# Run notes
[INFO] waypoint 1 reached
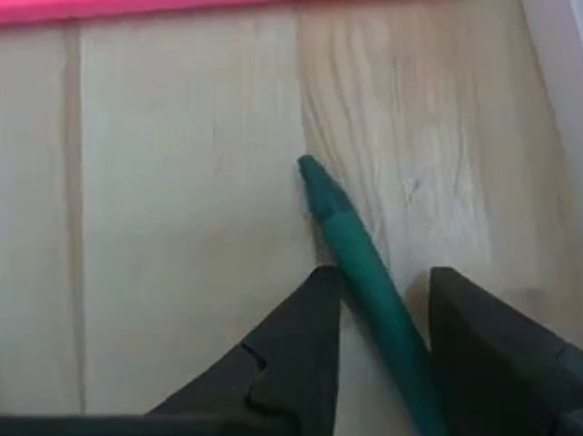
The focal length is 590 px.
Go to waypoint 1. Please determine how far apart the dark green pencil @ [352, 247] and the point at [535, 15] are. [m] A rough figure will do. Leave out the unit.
0.05
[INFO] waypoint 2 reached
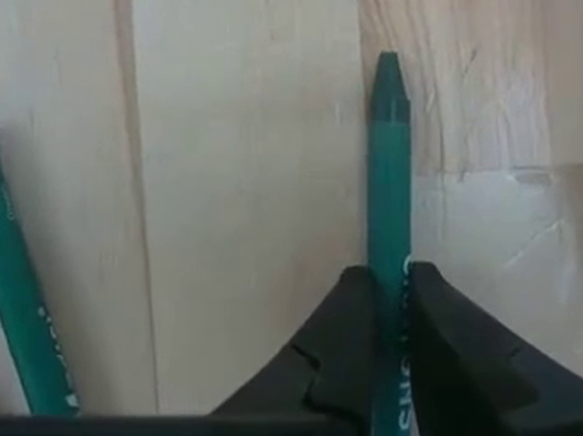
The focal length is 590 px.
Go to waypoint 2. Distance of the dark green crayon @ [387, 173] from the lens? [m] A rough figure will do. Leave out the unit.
0.09
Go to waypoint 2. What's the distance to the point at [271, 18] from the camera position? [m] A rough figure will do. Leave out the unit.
0.10
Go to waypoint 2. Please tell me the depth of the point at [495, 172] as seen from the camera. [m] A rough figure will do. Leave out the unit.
0.10
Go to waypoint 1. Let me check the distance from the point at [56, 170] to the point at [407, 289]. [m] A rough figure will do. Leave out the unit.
0.06
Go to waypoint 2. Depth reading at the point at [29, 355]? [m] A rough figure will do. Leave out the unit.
0.10
